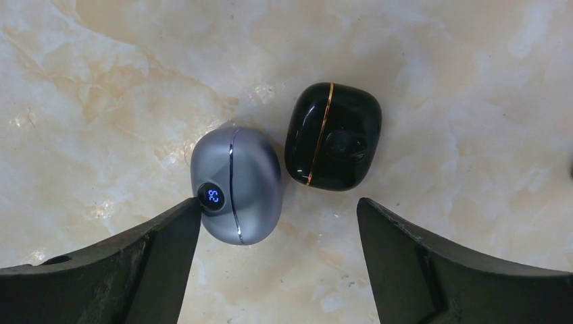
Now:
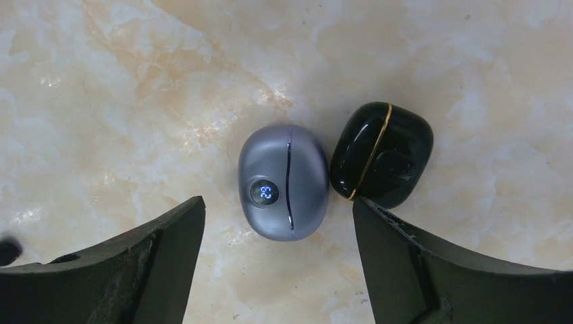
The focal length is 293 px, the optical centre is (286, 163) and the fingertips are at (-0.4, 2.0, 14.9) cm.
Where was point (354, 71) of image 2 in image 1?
[292, 56]
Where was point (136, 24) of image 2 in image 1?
[67, 49]
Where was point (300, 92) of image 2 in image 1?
[243, 88]
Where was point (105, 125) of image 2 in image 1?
[60, 155]
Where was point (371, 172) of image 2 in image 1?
[323, 155]
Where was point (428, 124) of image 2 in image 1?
[373, 97]
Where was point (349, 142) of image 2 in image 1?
[297, 127]
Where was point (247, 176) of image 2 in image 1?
[198, 183]
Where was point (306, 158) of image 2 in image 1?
[251, 156]
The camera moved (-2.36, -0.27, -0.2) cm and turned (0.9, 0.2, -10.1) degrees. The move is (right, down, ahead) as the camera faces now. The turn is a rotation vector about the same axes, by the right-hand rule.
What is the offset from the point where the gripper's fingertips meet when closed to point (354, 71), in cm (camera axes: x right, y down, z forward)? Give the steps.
Match in image 1: (292, 56)
Lens distortion: small
Corrected for the turn = (292, 56) rotated by (-0.9, -0.2, 10.1) degrees = (309, 64)
Shift in x = 309 - 354 = -45 px
Pixels from centre = 309 - 286 = 23 px
Depth = (focal length * move right - pixels from centre * move ahead) / shift = (293 * (-2.36) - 23 * (-0.2)) / (-45) = (-691.48 - (-4.6)) / (-45) = -686.88 / (-45) = 15.3 cm
Right of the camera = (x - centre x) * depth / focal length = (354 - 286) * 15.3 / 293 = 3.6 cm
Down from the camera = (y - centre y) * depth / focal length = (71 - 163) * 15.3 / 293 = -4.8 cm
Offset = (right, down, depth) - fingertips = (3.6, -4.8, 15.3) - (-0.4, 2.0, 14.9) = (4.0, -6.8, 0.4) cm
Between the fingers? no
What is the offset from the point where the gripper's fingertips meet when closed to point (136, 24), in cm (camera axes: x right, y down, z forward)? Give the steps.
Match in image 1: (67, 49)
Lens distortion: small
Corrected for the turn = (67, 49) rotated by (-0.9, -0.2, 10.1) degrees = (90, 18)
Shift in x = 90 - 136 = -46 px
Pixels from centre = 90 - 286 = -196 px
Depth = (focal length * move right - pixels from centre * move ahead) / shift = (293 * (-2.36) - (-196) * (-0.2)) / (-46) = (-691.48 - 39.2) / (-46) = -730.68 / (-46) = 15.9 cm
Right of the camera: about -8.2 cm
Down from the camera: about -7.7 cm
Offset = (right, down, depth) - fingertips = (-8.2, -7.7, 15.9) - (-0.4, 2.0, 14.9) = (-7.8, -9.7, 1.0) cm
Between the fingers? no
